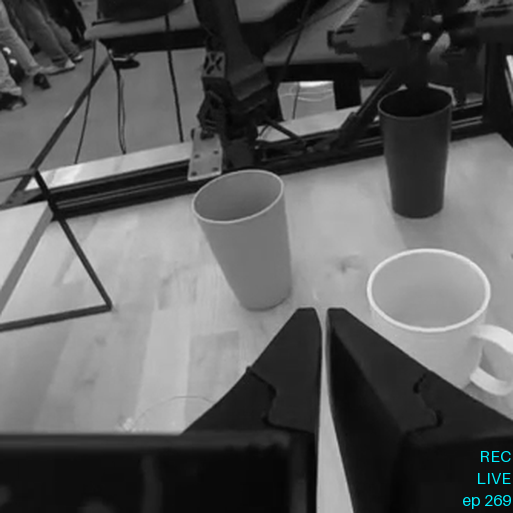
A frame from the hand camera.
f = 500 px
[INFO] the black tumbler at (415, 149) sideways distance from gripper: right by 5.2 in
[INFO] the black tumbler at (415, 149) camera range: 20.4 in
